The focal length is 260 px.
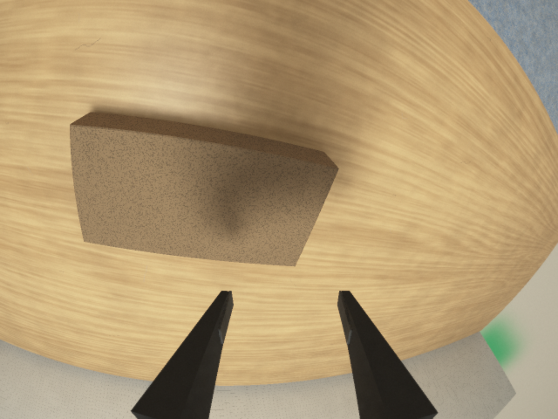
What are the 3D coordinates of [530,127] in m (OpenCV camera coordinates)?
(0.367, -0.119, 0.232)

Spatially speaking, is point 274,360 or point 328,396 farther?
point 328,396

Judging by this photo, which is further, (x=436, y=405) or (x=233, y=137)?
(x=436, y=405)

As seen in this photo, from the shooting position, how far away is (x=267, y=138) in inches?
7.39

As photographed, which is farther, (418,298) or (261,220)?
(418,298)

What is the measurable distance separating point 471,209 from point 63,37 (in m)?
0.478

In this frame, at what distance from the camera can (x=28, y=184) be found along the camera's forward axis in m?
0.156

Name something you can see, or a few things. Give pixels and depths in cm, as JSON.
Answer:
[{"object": "box", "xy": [195, 189], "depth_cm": 16.4}]

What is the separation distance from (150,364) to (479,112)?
0.619m

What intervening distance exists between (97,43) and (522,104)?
1.485 ft

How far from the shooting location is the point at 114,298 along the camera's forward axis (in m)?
0.256

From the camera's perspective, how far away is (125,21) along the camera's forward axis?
0.380ft

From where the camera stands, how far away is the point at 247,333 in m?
0.342

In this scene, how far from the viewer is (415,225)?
11.04 inches

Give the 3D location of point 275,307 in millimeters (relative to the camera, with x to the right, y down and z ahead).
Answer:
(-4, 127, 315)

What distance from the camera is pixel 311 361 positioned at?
0.464 meters

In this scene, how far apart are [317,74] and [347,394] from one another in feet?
2.358

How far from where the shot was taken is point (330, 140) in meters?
0.198
